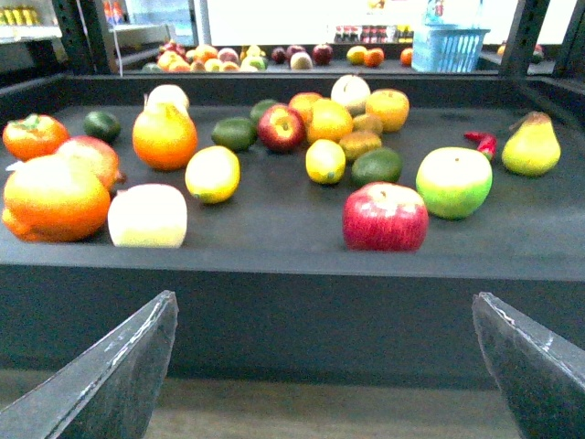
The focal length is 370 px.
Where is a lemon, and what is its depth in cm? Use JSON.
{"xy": [326, 162], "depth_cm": 51.2}
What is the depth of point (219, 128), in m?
0.623
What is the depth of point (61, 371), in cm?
6.8
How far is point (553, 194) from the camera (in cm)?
50.0
